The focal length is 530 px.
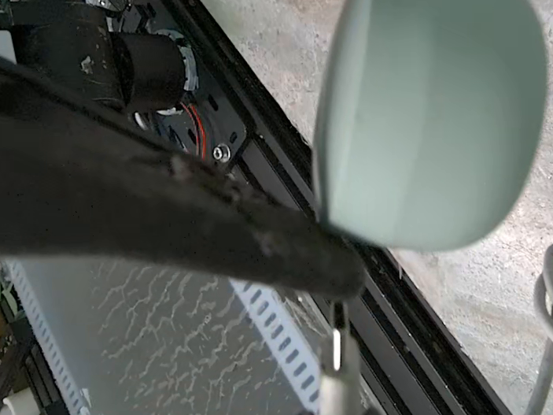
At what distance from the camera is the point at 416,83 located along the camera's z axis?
58mm

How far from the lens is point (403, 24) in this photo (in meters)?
0.058

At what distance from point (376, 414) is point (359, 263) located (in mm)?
33

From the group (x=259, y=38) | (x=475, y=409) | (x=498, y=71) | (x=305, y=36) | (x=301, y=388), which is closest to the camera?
(x=498, y=71)

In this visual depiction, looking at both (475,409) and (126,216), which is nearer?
(126,216)

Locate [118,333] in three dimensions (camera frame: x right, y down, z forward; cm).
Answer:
(-17.2, 12.6, 63.5)

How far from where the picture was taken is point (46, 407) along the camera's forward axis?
0.758 m

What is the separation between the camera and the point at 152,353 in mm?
595

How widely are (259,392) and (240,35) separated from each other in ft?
0.939

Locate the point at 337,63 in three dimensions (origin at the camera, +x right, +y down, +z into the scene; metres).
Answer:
(0.008, -0.018, 0.067)

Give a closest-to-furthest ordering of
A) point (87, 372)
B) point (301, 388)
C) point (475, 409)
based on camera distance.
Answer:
point (475, 409) < point (301, 388) < point (87, 372)

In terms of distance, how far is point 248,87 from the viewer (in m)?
0.442

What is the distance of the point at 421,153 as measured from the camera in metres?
0.060

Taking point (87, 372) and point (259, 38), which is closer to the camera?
point (259, 38)

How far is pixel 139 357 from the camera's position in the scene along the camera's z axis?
2.015 feet

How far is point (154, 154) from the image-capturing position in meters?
0.085

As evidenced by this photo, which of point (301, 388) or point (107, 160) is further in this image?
point (301, 388)

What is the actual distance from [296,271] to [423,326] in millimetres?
330

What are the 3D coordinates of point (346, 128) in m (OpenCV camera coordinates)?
(0.009, -0.009, 0.062)

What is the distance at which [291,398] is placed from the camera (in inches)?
18.03
